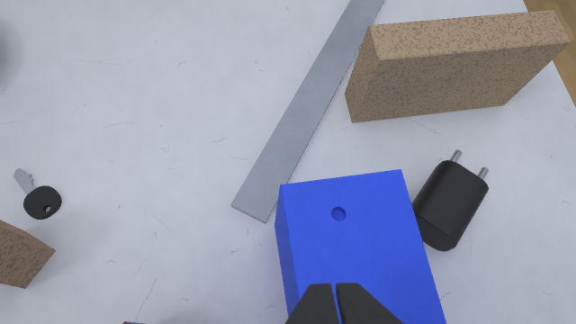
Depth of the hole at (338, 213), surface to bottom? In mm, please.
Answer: 5
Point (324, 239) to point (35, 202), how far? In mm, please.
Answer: 176
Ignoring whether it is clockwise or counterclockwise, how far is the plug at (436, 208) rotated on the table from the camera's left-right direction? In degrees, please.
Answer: 53
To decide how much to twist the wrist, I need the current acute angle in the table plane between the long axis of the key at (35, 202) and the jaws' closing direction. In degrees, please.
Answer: 48
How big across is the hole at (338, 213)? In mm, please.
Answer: 7
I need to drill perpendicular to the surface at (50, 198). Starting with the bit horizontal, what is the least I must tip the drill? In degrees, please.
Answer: 90
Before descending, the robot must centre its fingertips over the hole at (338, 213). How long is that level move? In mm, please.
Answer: 42
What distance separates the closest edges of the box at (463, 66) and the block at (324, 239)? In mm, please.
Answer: 63
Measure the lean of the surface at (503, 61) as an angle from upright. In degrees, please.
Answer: 0
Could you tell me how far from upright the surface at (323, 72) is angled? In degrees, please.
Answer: 90
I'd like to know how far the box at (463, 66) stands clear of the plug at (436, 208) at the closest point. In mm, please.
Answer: 34
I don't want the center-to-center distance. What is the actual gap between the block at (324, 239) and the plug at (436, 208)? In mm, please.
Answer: 19
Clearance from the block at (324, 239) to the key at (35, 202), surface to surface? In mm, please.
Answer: 127
